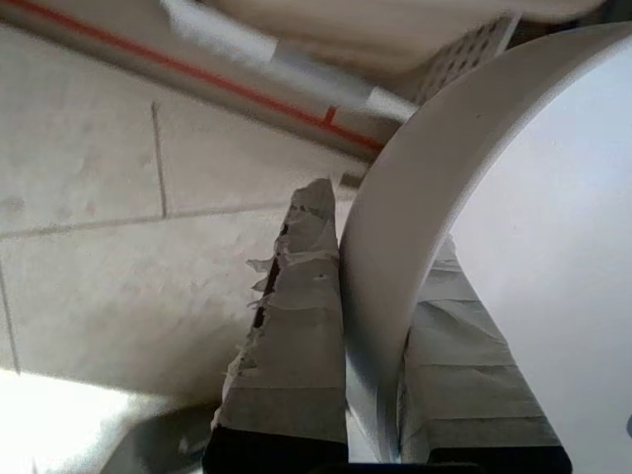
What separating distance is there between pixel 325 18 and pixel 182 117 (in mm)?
304

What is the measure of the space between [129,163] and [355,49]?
317mm

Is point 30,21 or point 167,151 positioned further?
point 167,151

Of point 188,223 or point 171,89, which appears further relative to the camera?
point 188,223

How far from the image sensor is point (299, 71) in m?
0.38

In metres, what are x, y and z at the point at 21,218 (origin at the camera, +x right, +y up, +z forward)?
(-0.322, 0.020, 0.580)

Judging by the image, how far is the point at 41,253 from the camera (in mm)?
593

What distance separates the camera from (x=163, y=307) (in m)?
0.65

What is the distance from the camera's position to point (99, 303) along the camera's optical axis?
0.62 m

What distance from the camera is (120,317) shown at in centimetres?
63.5

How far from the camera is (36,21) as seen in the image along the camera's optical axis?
1.606 feet

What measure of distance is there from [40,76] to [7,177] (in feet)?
0.37

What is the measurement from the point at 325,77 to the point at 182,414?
17.75 inches

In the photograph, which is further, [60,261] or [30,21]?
[60,261]

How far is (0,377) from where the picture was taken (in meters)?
0.60

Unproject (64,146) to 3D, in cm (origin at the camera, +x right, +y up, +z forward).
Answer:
(-27.5, 9.9, 58.1)

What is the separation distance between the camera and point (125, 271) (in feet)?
2.06

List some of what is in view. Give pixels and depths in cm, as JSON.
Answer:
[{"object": "tiled floor", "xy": [96, 258], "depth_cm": 61.4}]
